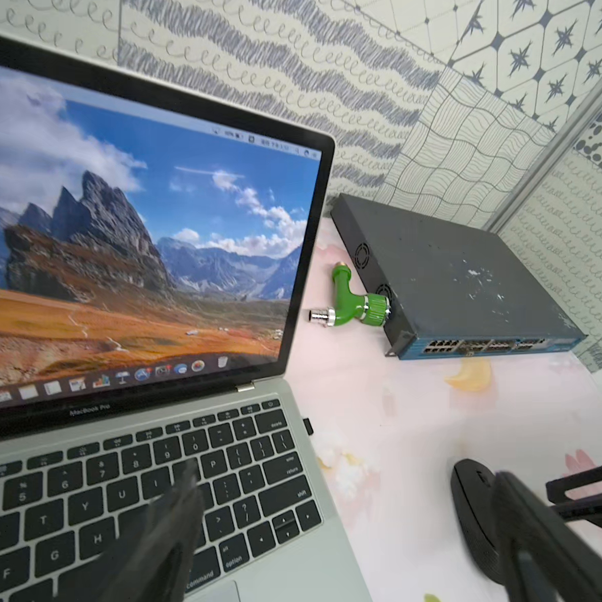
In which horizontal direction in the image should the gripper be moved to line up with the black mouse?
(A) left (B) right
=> (B)
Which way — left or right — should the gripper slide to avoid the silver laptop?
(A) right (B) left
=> (A)
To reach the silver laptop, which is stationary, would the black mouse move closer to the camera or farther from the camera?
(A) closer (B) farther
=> (A)
